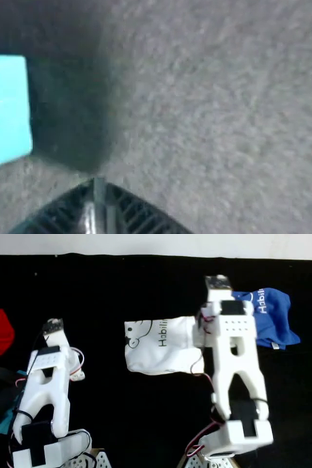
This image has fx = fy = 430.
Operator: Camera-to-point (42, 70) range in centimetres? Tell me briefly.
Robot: Roughly 15.0 cm from the viewpoint.
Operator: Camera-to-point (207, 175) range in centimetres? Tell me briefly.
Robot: Roughly 16.7 cm from the viewpoint.
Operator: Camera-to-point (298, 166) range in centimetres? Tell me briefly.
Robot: Roughly 16.7 cm from the viewpoint.
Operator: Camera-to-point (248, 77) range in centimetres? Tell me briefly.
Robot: Roughly 15.6 cm from the viewpoint.
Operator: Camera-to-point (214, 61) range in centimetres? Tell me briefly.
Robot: Roughly 15.4 cm from the viewpoint.
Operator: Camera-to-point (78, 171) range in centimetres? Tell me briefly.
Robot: Roughly 16.3 cm from the viewpoint.
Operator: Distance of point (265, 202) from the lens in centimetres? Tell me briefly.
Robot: Estimated at 17.1 cm.
